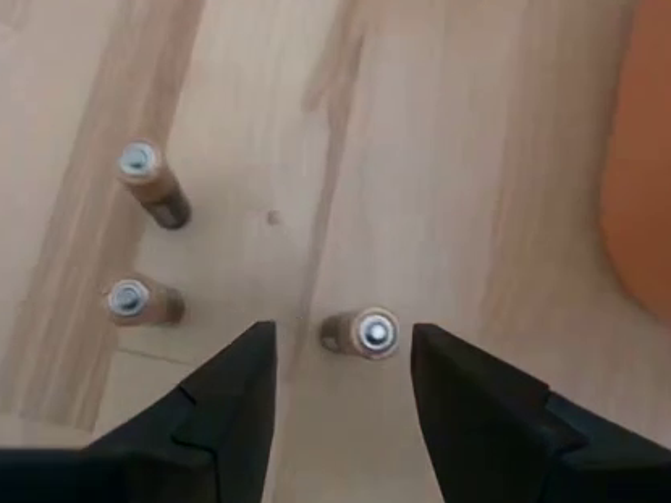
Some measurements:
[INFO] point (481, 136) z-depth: 5.9in.
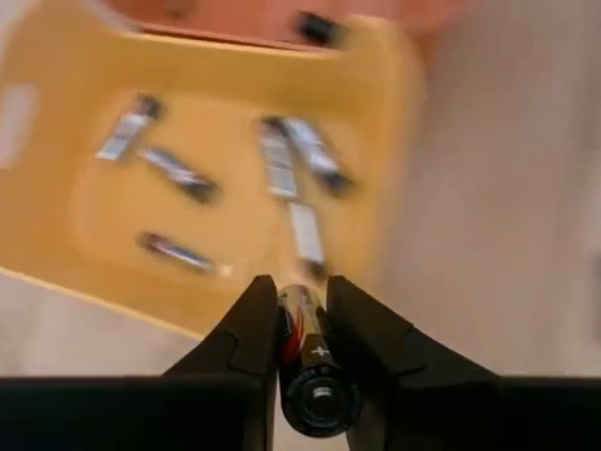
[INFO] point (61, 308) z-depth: 9.7in.
